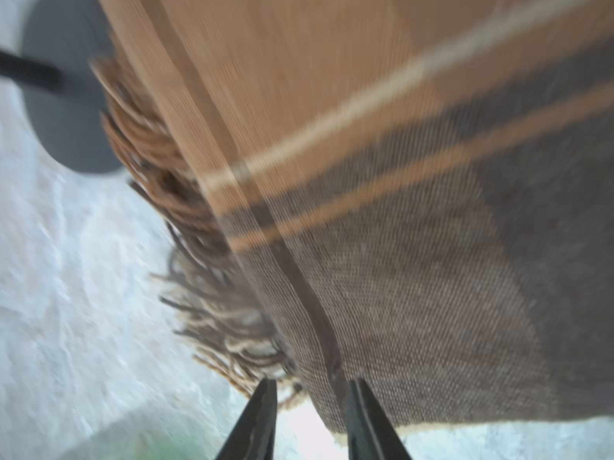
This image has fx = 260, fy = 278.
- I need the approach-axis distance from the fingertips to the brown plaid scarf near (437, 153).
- 5.2 centimetres
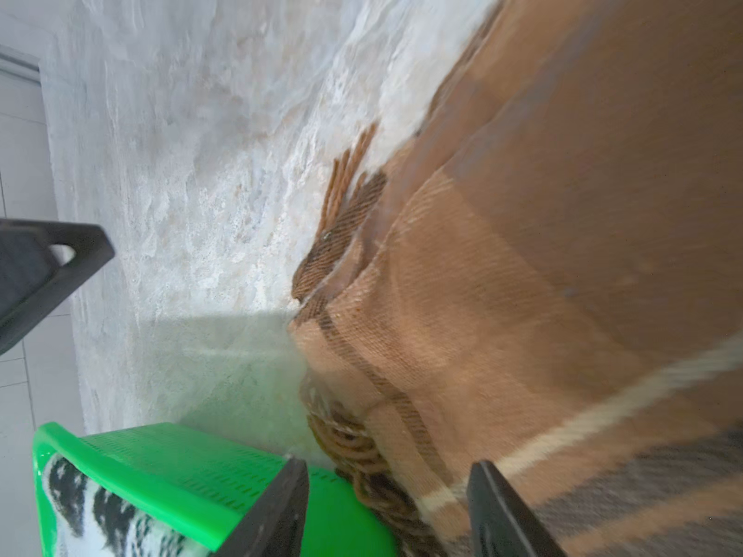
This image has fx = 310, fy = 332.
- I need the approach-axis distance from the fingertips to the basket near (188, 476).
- 6.6 centimetres
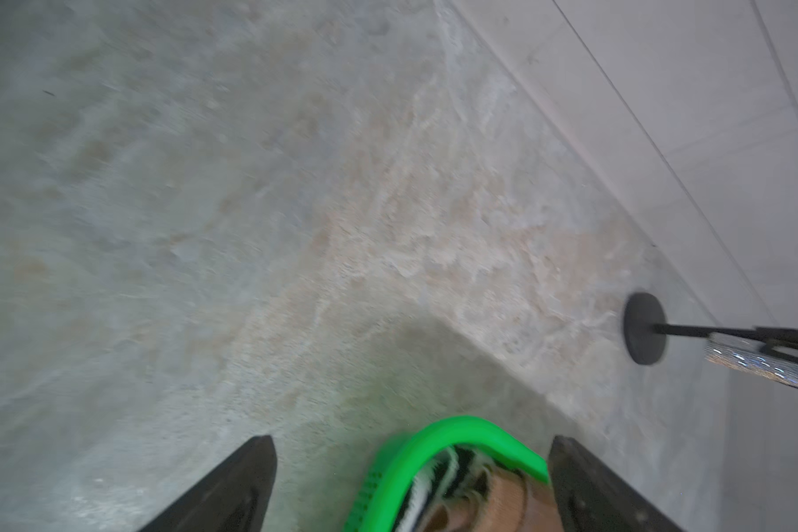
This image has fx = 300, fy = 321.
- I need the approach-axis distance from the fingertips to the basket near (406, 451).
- 7.3 centimetres
